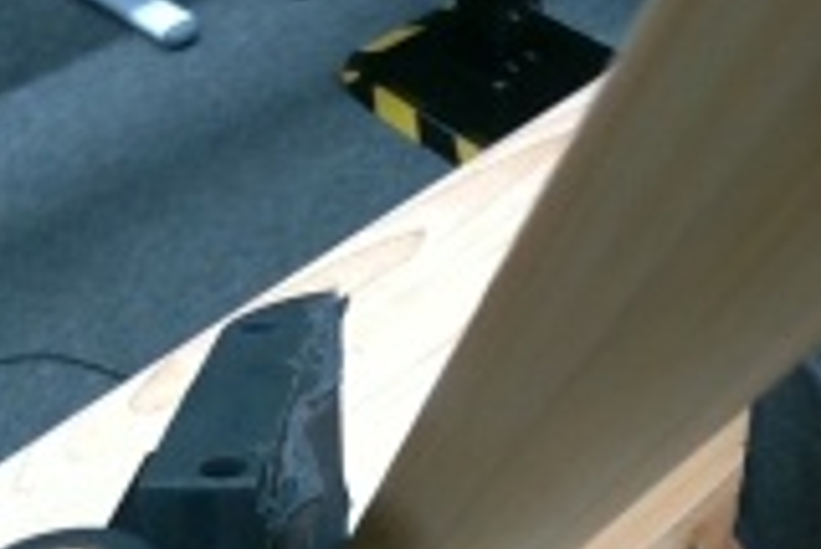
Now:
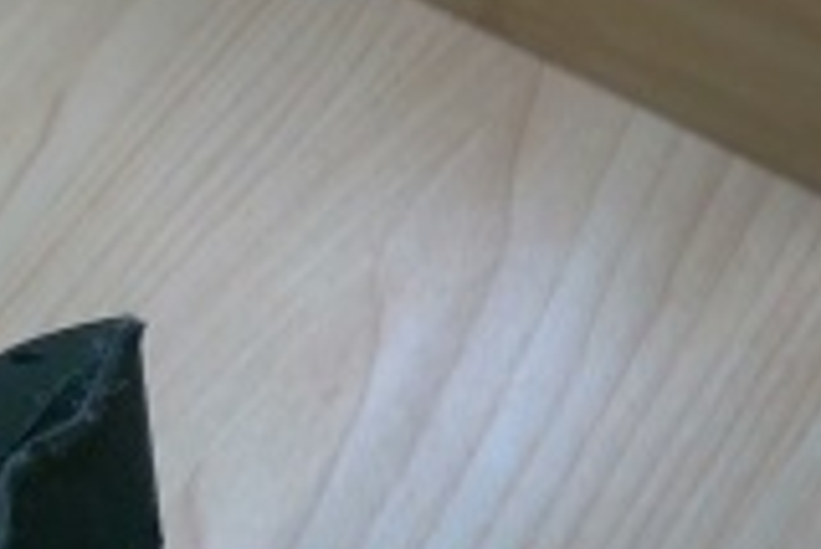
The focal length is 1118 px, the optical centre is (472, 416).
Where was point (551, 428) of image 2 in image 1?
out of view
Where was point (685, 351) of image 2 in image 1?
out of view
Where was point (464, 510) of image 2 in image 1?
out of view
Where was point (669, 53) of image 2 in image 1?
out of view
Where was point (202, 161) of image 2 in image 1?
out of view
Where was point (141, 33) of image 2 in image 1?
out of view
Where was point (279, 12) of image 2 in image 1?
out of view
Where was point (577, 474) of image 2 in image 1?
out of view
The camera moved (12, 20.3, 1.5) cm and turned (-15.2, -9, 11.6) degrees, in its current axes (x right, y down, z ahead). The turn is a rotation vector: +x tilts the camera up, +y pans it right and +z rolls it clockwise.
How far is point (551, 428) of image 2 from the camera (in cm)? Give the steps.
Match in image 1: out of view, so can't triangulate
Estimated depth ≈ 18.9 cm
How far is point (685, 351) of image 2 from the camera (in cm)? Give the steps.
Match in image 1: out of view, so can't triangulate
Estimated depth ≈ 18.8 cm
